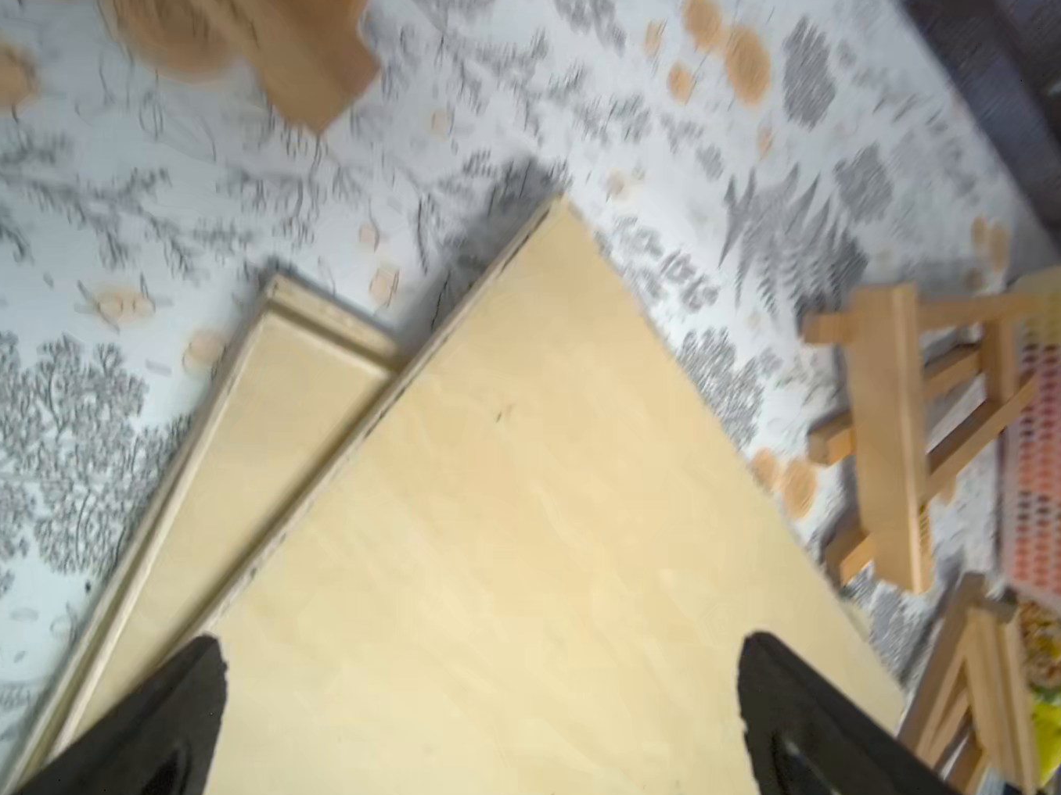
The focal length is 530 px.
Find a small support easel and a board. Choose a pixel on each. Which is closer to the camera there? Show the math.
Small support easel: pixel (971, 707), depth ≈ 46.7 cm
Board: pixel (480, 626), depth ≈ 22.3 cm
Compare the depths: 22.3 < 46.7
Answer: board
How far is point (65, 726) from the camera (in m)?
0.16
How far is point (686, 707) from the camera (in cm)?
28.7
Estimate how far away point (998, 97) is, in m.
0.45
